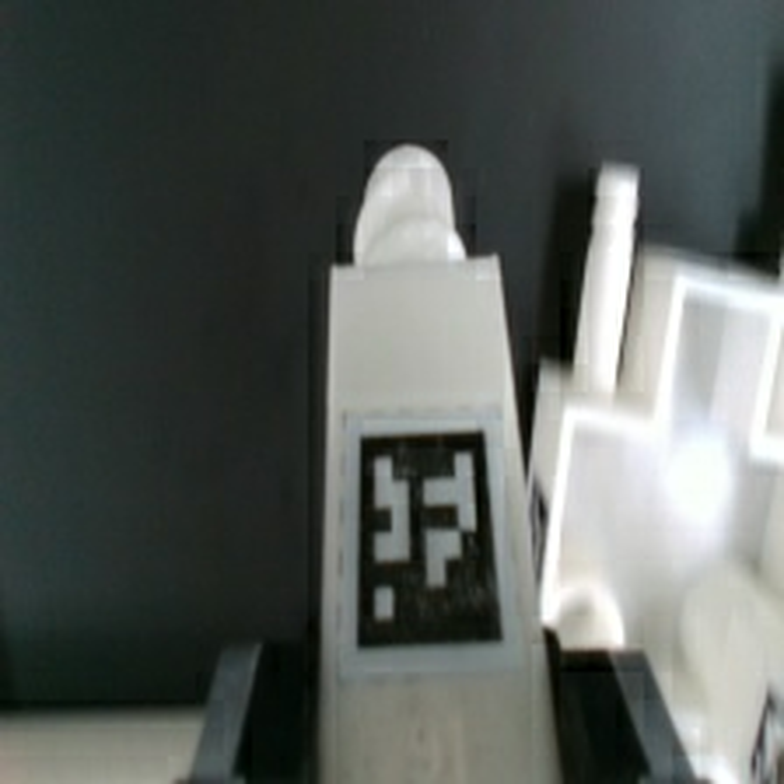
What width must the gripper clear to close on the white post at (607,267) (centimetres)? 1.6 centimetres
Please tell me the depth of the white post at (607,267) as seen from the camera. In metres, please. 0.205 metres
